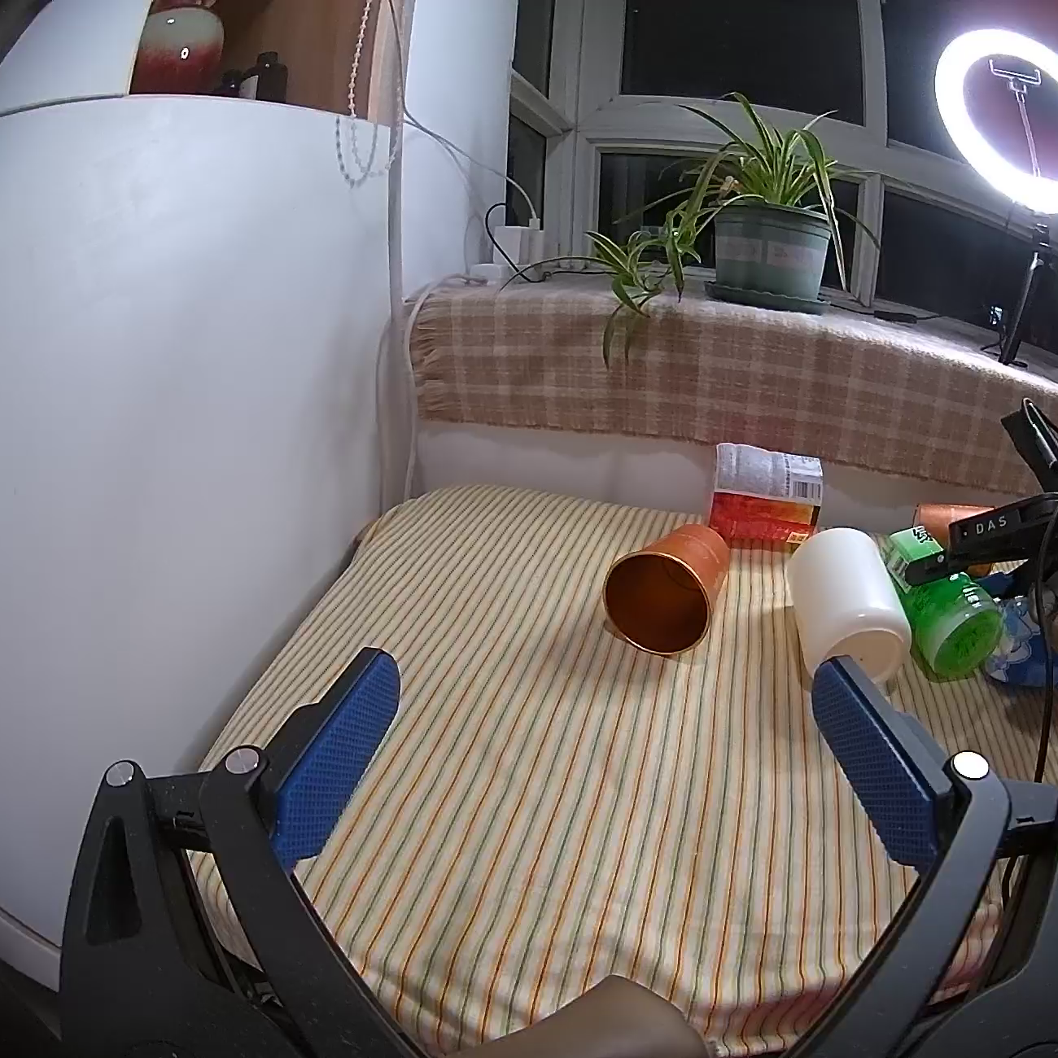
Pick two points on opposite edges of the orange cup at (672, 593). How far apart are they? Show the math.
Real span: about 8.6 cm
Opposite edges: (613, 624), (728, 565)
Apparent span = sqrt((728 - 613)^2 + (624 - 565)^2) = 129 px
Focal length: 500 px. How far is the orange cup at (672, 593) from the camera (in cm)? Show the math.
Depth = focal length * real span / apparent span = 500 * 8.6 / 129 = 33.3 cm
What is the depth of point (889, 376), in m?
0.397
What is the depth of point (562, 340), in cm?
44.3
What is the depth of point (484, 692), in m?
0.280
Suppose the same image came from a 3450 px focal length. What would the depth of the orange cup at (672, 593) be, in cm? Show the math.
Depth = focal length * real span / apparent span = 3450 * 8.6 / 129 = 230.0 cm
